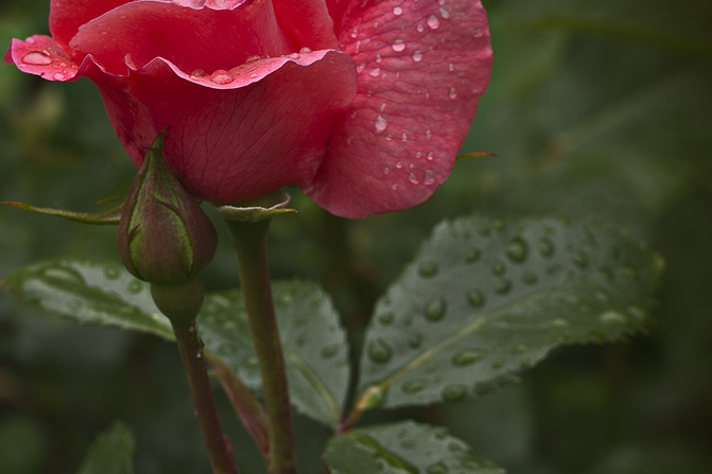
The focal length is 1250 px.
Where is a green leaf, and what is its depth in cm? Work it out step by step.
Position in the image: (500, 305)
Endpoints: (362, 361), (648, 250)
Size in pixels = sqrt((648 - 362)**2 + (361 - 250)**2) = 307 px
Physical size ~ 6.4 cm
Distance from the camera = focal length * physical size / size in pixels = 1250 * 6.4 / 307 = 26.1 cm
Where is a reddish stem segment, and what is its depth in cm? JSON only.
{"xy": [213, 426], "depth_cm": 22.7}
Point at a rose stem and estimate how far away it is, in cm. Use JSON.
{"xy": [267, 354], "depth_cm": 22.8}
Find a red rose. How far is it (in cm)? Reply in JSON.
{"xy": [273, 42], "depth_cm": 20.4}
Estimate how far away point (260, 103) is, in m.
0.201
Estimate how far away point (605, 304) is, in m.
0.253
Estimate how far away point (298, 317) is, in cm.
27.8
